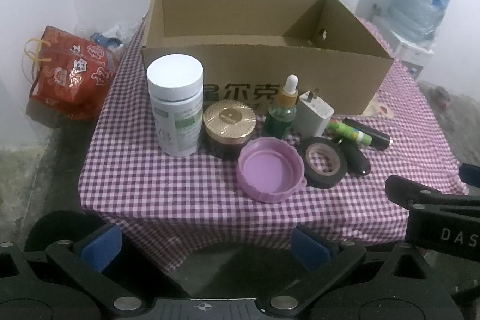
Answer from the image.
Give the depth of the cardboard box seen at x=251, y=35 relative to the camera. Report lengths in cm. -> It's about 43.2 cm away.
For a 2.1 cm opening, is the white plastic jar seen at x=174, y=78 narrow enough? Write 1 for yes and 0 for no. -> 0
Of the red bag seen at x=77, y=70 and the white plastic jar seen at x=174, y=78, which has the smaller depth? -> Going with the white plastic jar.
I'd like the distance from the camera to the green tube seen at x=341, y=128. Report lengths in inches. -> 11.6 in from the camera.
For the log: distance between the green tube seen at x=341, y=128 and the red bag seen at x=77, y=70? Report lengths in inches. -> The distance is about 27.9 in.
